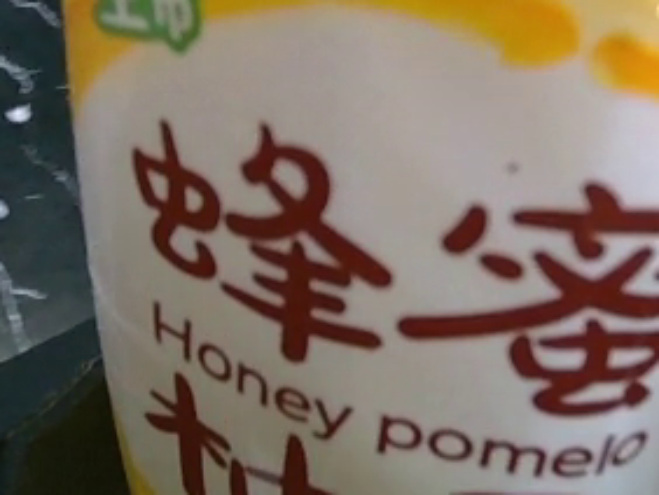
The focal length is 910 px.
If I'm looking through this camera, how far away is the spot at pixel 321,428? ~2.5 in
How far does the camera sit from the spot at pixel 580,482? ~2.5 in
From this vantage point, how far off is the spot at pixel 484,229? ~2.1 in
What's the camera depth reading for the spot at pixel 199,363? ~2.7 in
